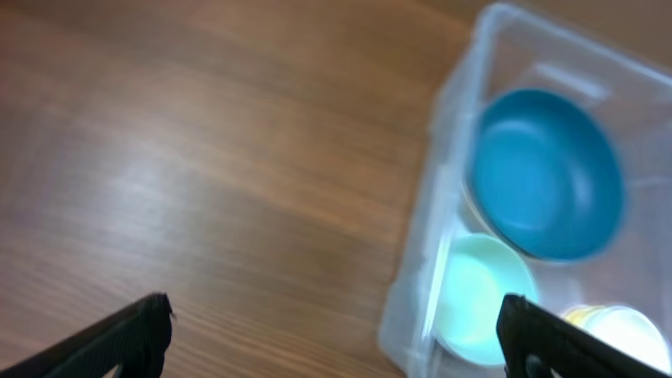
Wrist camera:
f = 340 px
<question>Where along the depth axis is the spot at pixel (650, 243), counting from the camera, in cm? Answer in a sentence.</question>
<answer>From where the picture was taken, the spot at pixel (650, 243) is about 46.5 centimetres away.</answer>
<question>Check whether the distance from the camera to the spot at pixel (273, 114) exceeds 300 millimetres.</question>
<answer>Yes</answer>
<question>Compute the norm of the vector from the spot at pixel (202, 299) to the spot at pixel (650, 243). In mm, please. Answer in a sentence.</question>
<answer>The distance separating the spot at pixel (202, 299) and the spot at pixel (650, 243) is roughly 581 millimetres.</answer>
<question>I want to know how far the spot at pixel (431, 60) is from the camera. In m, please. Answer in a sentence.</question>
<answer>Looking through the camera, the spot at pixel (431, 60) is about 0.484 metres away.</answer>
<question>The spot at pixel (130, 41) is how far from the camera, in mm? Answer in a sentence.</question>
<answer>In this image, the depth of the spot at pixel (130, 41) is roughly 401 millimetres.</answer>
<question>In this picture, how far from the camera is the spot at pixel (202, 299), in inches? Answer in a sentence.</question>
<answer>In this image, the depth of the spot at pixel (202, 299) is roughly 13.2 inches.</answer>
